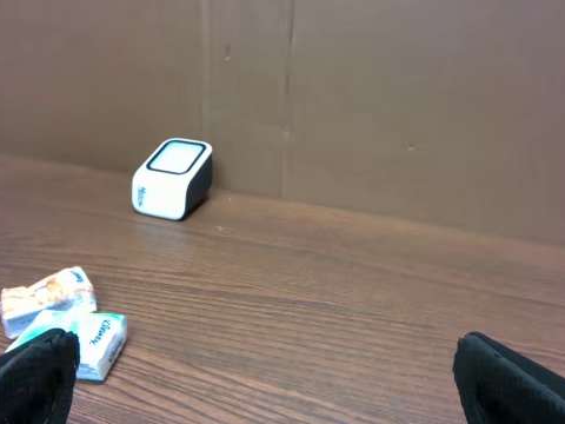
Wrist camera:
Question: At what distance from the camera does the surface at 163,222 appear? Answer in a sentence.
Answer: Its depth is about 54.9 centimetres.

Question: Who's farther from the camera here, the surface at 250,80 or the surface at 228,377? Tell me briefly.
Answer: Probably the surface at 250,80.

Question: The surface at 70,47 is it farther from camera than the surface at 485,179?
Answer: Yes.

Question: What is the distance between the camera and the surface at 300,232? Tell me briefly.
Answer: Depth: 54.6 centimetres.

Question: What's the spatial distance between the surface at 250,80 and the surface at 228,377? Tell me briefly.
Answer: Roughly 44.0 centimetres in a straight line.

Question: Check whether the distance from the camera to the surface at 78,219 is below 40 centimetres.
Answer: No.

